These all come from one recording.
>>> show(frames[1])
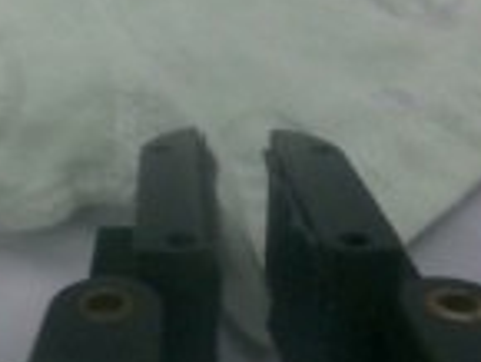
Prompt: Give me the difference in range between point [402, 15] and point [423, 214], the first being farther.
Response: 2.9 cm

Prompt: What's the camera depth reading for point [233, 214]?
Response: 10.2 cm

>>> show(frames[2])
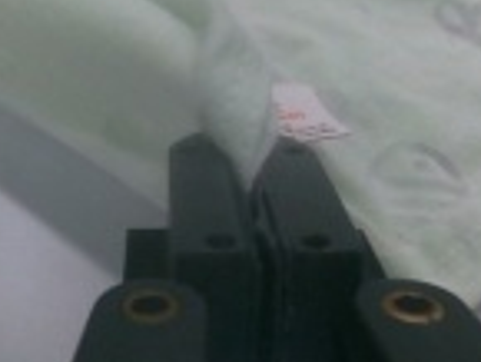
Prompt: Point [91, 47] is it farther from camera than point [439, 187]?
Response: no

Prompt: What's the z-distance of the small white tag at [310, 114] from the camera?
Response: 16.1 cm

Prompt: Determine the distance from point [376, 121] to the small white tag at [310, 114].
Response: 1.6 cm

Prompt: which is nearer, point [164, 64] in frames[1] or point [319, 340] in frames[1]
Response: point [319, 340] in frames[1]

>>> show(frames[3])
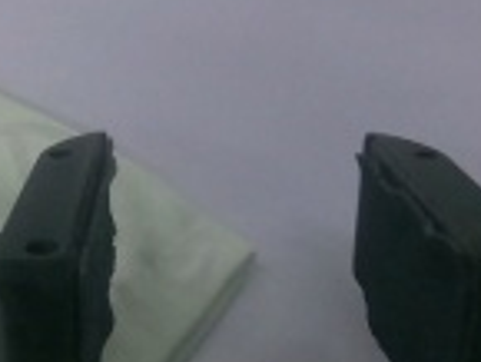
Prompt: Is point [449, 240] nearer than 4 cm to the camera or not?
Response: no

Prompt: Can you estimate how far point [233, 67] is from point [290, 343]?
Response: 5.4 cm

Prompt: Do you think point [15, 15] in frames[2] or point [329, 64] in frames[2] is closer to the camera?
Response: point [15, 15] in frames[2]

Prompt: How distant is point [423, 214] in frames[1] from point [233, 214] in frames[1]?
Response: 2.8 cm

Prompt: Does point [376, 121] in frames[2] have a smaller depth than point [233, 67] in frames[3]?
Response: no

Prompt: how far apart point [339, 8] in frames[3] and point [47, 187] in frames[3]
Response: 8.6 cm

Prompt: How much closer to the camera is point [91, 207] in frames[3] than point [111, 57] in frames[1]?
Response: 3.8 cm

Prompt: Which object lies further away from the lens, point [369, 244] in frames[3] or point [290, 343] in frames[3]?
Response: point [290, 343] in frames[3]

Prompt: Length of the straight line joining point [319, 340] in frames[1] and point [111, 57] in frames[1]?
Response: 6.3 cm

